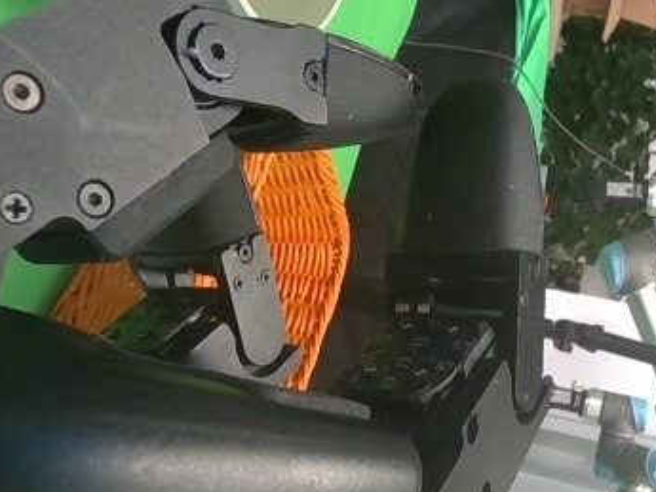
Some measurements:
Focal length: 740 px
(1) Checking: how far is point (27, 40) from my camera right now? No need to be exact.
Solution: 98 millimeters
(2) Give me the difference in range between point (369, 304) and point (282, 251), the first being farther. No need to be exact.
Solution: 447 millimeters
(3) What's the depth of point (559, 295) in this frame? No need to be exact.
Solution: 2103 millimeters
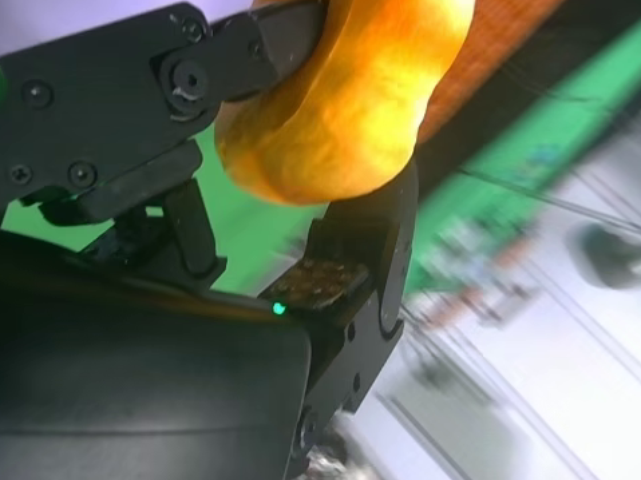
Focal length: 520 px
(4) Checking: how far is point (580, 205) from my camera right now? No need to be exact.
Solution: 1817 millimeters
(5) Give me the difference in range between point (568, 440) and point (533, 96), the first being farther. No need to be exact.
Solution: 981 millimeters
(6) What's the depth of point (576, 209) in this frame? No need to be exact.
Solution: 1821 millimeters
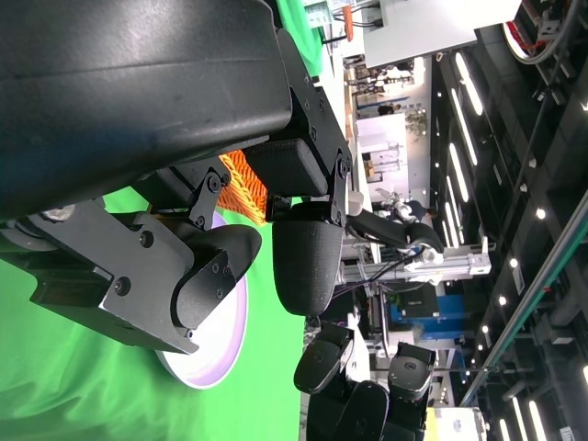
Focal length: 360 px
(7) Checking: how far is the basket @ (241, 179) from my camera right now? No need to be exact.
Solution: 370 millimeters
(8) What's the depth of the plate @ (220, 340) in this frame? No need to be exact.
Solution: 432 millimeters
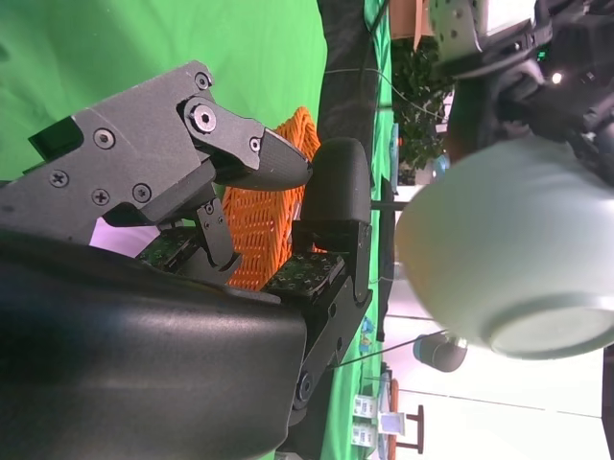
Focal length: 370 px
(9) Checking: how far is the basket @ (264, 225) from my camera right now? No need to be exact.
Solution: 340 millimeters
(10) What's the depth of the raised bowl @ (499, 264) in this frame? No need to be exact.
Solution: 222 millimeters
